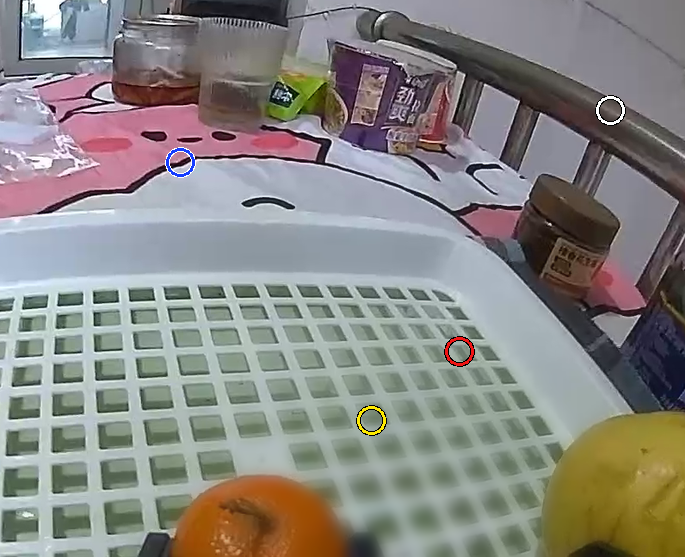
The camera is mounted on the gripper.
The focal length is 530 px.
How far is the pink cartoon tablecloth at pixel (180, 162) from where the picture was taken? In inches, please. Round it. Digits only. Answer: 16
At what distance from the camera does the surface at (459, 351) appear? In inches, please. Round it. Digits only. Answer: 10
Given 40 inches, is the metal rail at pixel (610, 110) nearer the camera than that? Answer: Yes
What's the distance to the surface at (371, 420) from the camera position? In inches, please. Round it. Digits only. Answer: 7
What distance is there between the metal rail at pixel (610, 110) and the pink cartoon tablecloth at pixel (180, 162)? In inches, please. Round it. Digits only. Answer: 18
